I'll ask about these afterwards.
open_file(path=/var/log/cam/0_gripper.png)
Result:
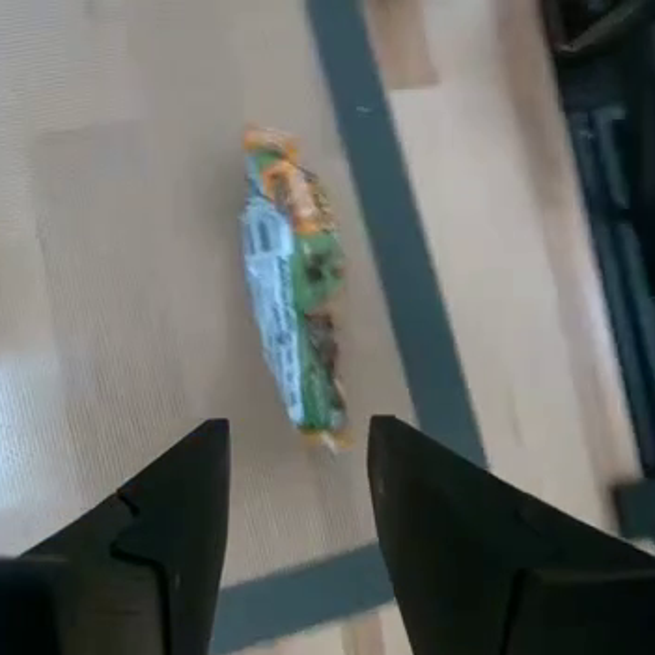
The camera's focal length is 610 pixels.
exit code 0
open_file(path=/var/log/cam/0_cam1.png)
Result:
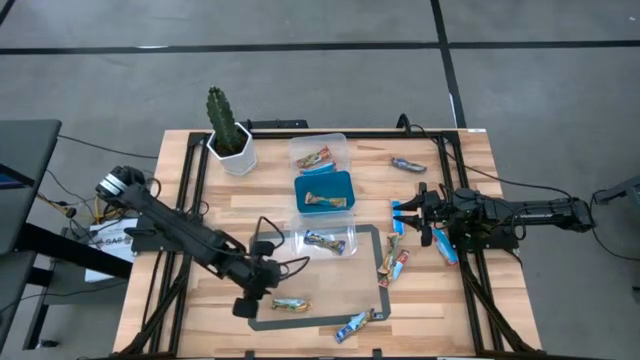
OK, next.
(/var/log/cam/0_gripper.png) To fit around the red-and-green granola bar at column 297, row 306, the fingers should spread 3.6 centimetres.
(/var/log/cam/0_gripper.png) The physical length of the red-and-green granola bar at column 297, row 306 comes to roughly 11.4 centimetres.
